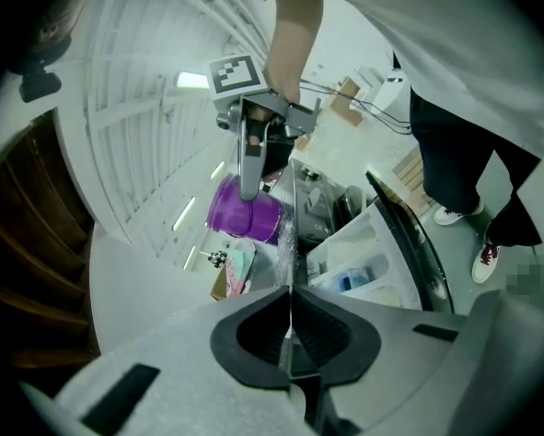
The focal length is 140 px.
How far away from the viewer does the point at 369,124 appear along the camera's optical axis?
1.682 metres

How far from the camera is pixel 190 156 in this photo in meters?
3.025

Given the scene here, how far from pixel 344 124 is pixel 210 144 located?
3608 millimetres

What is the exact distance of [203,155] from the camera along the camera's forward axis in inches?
144.26

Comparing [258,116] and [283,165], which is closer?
[258,116]

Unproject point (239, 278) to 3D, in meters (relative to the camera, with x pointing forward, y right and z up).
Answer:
(0.432, -0.107, -0.198)

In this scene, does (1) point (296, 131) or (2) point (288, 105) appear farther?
(1) point (296, 131)

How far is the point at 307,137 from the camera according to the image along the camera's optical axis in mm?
4237

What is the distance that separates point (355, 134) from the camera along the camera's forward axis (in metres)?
1.987

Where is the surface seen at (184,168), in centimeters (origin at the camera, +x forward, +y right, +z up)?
(303.1, -214.2, 119.4)

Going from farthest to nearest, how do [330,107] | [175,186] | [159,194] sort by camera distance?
1. [175,186]
2. [159,194]
3. [330,107]

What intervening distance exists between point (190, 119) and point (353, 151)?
10.294ft

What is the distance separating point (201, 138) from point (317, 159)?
2.990 meters

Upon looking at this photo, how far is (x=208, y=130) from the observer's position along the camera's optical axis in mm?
3175

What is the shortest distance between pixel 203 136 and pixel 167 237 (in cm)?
290.2

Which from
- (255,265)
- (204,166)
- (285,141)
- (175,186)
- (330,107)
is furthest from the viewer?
(204,166)

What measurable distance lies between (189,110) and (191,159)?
1.306 m

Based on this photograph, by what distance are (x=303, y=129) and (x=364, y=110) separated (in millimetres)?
2431

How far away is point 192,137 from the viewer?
2.723 m

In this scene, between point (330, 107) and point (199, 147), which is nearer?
point (330, 107)

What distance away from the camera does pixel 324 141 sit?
3.144 m

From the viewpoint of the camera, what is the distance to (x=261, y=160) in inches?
6.78

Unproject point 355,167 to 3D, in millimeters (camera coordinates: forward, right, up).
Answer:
(1803, 1248, 770)
